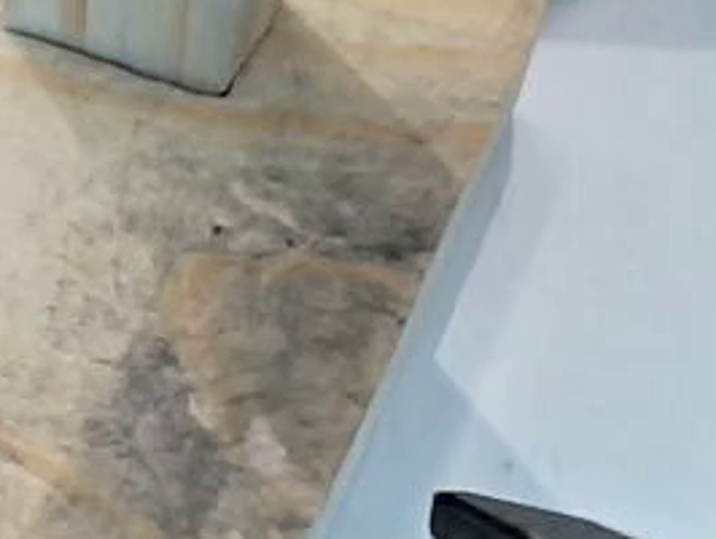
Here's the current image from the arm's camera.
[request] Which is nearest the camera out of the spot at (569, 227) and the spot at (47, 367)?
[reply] the spot at (47, 367)
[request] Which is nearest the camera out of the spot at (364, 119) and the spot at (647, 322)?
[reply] the spot at (364, 119)
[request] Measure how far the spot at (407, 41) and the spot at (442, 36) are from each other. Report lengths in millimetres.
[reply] 5 mm
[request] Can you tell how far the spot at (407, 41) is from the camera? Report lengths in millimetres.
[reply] 139 mm
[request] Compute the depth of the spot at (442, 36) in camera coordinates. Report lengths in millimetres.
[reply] 140 mm
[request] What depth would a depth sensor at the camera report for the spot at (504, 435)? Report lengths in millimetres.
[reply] 138 mm
